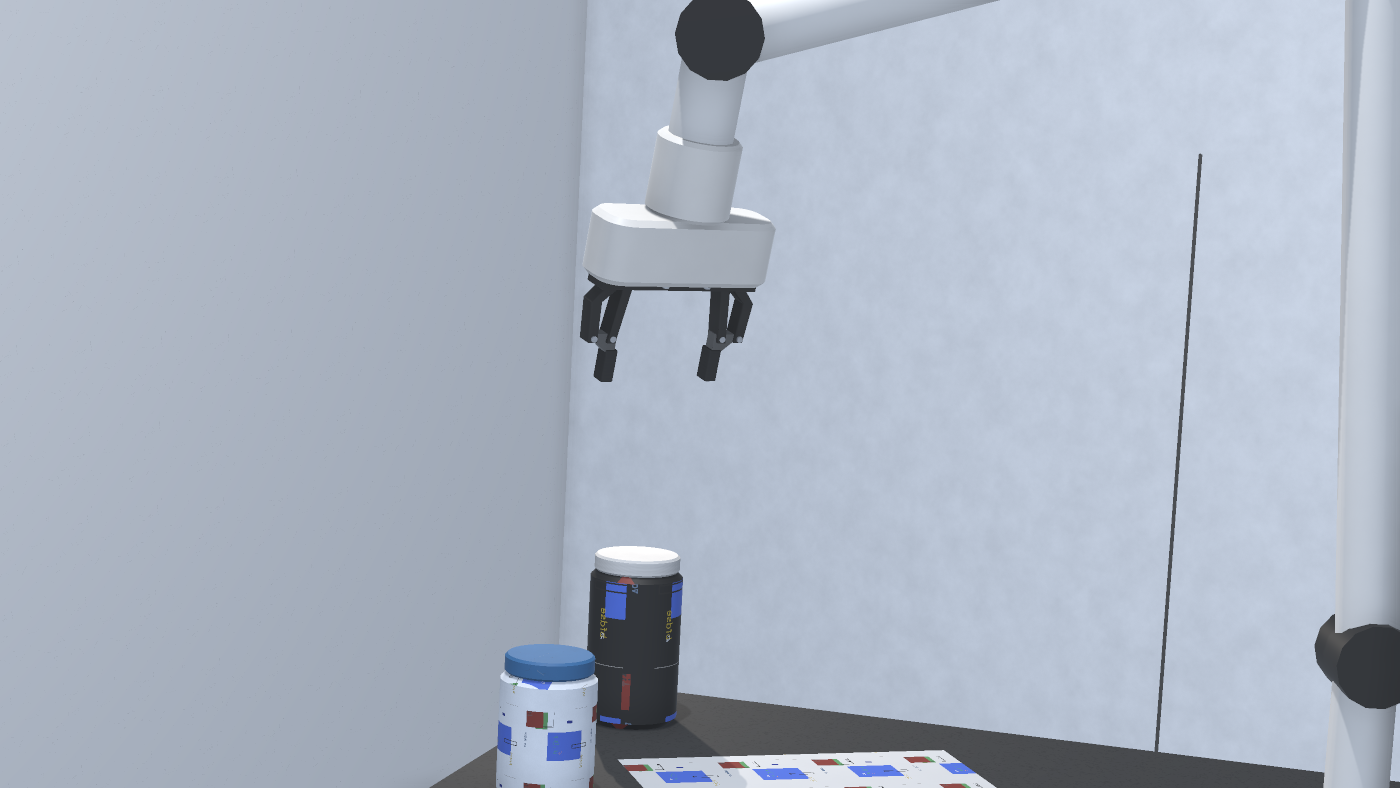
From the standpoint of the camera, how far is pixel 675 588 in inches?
86.05

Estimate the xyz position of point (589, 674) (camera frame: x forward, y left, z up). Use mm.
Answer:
(1947, 87, -222)

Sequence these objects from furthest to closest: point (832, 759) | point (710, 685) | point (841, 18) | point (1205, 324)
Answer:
point (710, 685) → point (1205, 324) → point (832, 759) → point (841, 18)

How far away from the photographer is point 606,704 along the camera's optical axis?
2184mm

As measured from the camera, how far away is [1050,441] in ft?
15.201

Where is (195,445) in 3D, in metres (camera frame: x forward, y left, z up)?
(4.634, 0.950, -0.097)

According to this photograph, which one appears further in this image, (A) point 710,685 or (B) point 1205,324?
(A) point 710,685

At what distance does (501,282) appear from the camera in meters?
5.214

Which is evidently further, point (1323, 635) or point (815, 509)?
point (815, 509)

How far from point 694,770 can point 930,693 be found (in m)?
2.832

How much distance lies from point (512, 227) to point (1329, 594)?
6.222 ft

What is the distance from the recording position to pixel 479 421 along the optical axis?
5211 mm

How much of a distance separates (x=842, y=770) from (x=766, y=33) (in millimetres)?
706

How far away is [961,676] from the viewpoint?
15.731ft

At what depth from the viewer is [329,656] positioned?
195.20 inches

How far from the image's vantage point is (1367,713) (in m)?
1.766

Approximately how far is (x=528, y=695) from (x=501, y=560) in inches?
133.86

